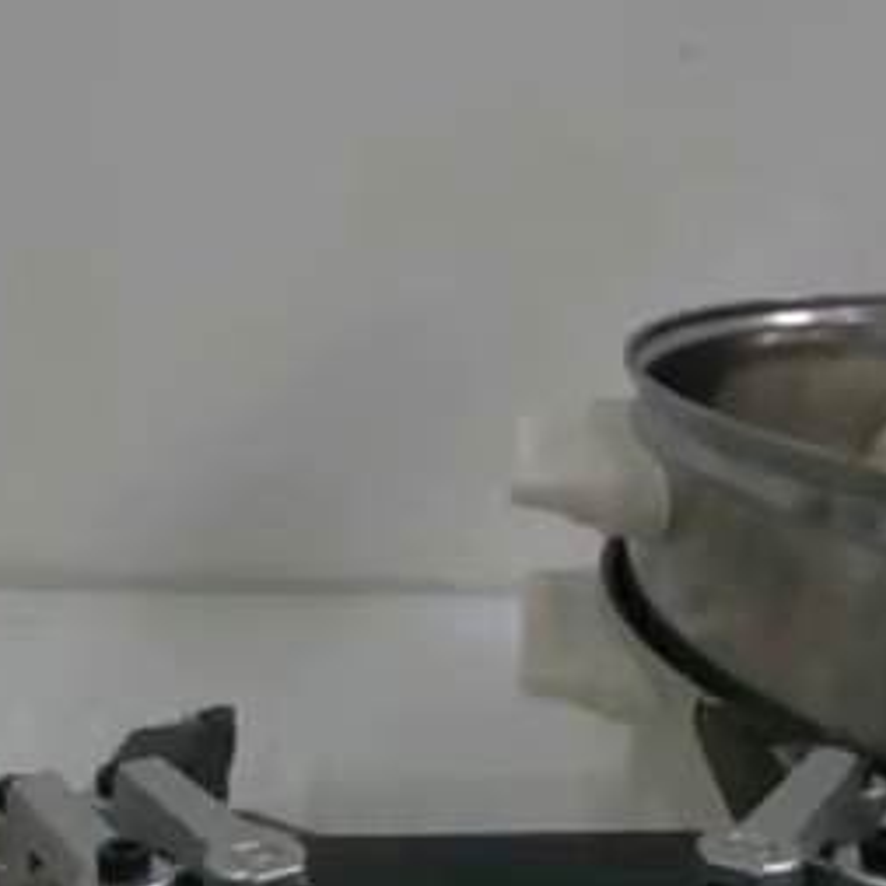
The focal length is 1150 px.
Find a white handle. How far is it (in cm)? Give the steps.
Location: (583, 474)
Edge pixels: (513, 469), (660, 469)
Apparent span = 660 - 513 = 147 px
Real span ≈ 4.2 cm
Depth = focal length × real span / apparent span = 1150 × 4.2 / 147 = 32.9 cm
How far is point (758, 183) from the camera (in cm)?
65.1
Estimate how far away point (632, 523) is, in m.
0.324
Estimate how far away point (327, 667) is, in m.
0.629
